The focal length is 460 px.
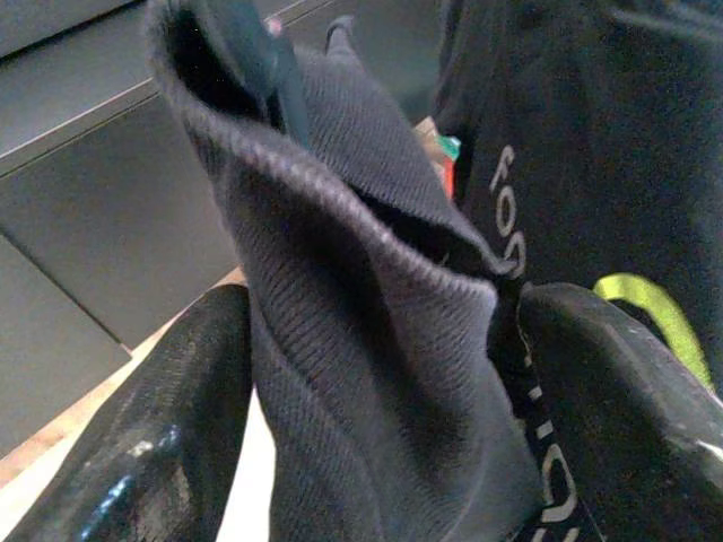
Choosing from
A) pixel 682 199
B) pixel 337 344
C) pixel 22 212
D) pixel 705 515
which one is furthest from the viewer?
pixel 22 212

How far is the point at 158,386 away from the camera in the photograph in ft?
0.204

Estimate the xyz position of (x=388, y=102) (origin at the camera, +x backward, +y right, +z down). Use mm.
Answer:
(-87, 4, -32)

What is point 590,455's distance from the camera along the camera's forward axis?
7.3 centimetres

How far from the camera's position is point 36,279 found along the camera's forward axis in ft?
1.625

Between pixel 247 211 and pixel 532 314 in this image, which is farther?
pixel 532 314

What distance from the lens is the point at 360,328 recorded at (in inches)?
3.08

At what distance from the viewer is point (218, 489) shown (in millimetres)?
70

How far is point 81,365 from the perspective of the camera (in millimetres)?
621

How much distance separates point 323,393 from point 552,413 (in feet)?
0.146

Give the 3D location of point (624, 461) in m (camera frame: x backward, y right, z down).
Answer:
(-0.065, 0.037, 0.027)

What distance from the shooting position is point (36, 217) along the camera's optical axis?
1.505 ft

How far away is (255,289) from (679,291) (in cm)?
11.9

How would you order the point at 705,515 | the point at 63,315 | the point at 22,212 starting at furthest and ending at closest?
the point at 63,315, the point at 22,212, the point at 705,515

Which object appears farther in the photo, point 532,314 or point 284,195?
point 532,314

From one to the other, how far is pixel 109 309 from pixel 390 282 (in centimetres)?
63.4

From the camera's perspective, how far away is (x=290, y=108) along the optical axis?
7.0 cm

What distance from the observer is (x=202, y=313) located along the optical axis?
0.078 meters

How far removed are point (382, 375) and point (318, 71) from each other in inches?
2.13

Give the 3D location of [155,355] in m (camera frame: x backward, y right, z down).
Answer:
(-0.068, -0.032, 0.013)

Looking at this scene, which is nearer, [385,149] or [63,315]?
[385,149]

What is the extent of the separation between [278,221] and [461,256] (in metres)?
0.036
